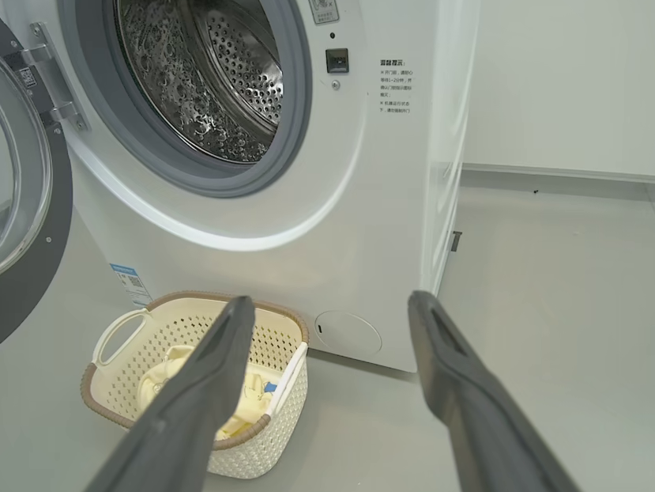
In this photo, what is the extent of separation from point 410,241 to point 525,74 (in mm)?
658

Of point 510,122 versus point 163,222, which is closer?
point 163,222

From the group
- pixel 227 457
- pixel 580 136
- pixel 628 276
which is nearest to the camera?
pixel 227 457

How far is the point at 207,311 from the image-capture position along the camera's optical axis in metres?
0.64

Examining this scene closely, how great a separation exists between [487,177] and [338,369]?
75.0cm

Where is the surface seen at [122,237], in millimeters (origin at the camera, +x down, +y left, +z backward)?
(-14, 350, -671)

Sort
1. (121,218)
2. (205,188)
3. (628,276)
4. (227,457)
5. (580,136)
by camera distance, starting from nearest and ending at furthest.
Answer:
1. (227,457)
2. (205,188)
3. (121,218)
4. (628,276)
5. (580,136)

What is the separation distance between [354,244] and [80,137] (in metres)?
0.43

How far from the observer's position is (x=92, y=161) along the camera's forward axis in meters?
0.59

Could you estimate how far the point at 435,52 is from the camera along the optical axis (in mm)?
329

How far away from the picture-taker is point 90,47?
1.586 ft

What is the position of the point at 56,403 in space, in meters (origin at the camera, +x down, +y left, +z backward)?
(0.271, 0.469, -0.668)

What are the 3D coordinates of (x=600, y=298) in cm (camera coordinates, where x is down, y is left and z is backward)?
(9.8, -50.6, -71.5)

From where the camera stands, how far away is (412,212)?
1.397 ft

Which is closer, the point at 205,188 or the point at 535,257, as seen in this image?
the point at 205,188

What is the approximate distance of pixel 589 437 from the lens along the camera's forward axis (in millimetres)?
522

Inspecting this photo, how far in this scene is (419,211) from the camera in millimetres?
421

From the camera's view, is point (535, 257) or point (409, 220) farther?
point (535, 257)

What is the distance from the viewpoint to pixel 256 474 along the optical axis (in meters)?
0.49

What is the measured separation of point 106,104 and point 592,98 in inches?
37.07

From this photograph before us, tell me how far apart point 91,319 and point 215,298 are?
38.8cm

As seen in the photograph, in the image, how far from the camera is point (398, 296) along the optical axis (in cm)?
50.9

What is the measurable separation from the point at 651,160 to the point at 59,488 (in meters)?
1.30
